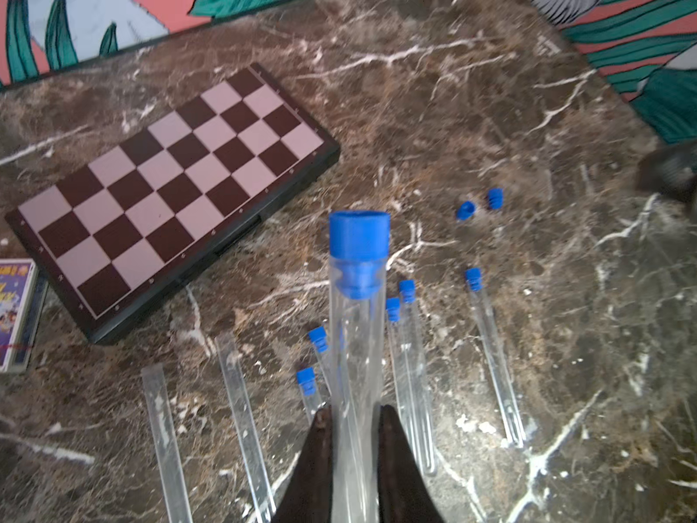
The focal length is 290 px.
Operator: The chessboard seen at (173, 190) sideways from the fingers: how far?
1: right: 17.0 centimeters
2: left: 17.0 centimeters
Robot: 2
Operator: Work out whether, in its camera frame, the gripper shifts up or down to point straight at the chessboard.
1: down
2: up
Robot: 2
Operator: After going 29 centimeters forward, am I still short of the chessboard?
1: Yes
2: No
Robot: 2
